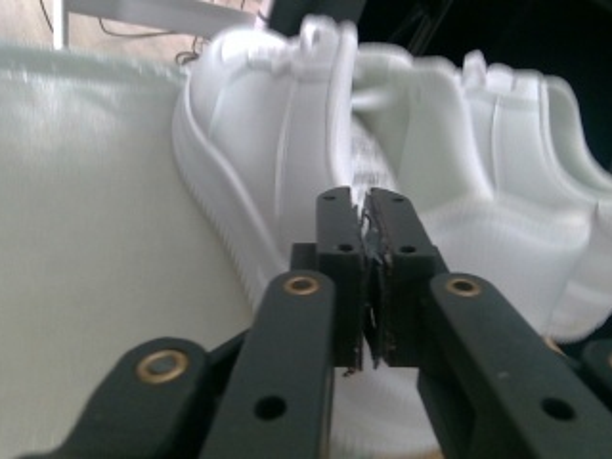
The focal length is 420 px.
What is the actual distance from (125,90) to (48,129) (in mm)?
56

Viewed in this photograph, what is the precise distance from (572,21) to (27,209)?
1.324 m

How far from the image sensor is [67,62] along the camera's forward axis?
25.1 cm

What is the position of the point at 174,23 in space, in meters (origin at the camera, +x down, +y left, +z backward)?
(-0.820, 0.519, -1.672)

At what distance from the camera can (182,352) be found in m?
0.064

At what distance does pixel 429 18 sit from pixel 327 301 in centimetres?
152.3

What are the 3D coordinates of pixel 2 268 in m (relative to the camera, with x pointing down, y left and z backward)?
(0.015, 0.115, -0.163)

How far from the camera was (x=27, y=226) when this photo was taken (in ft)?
0.578

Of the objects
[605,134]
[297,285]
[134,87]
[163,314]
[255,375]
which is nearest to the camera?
[255,375]

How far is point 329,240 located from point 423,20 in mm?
1515

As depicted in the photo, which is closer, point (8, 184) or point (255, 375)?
point (255, 375)

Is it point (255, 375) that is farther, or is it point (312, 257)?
point (312, 257)

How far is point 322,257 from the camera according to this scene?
0.085 metres

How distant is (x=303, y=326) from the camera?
6.6cm

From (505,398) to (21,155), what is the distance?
222 millimetres

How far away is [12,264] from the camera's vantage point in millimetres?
165

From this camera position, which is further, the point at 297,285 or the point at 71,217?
the point at 71,217

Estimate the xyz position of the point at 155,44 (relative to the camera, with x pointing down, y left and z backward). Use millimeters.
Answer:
(-904, 731, -2061)

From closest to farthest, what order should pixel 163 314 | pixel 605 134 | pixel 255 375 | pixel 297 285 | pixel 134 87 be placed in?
pixel 255 375 < pixel 297 285 < pixel 163 314 < pixel 134 87 < pixel 605 134

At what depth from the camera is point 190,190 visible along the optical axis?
8.60 inches

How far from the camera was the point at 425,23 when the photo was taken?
1363 millimetres

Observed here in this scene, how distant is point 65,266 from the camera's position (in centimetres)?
17.1

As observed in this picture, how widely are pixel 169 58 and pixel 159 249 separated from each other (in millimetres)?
2093
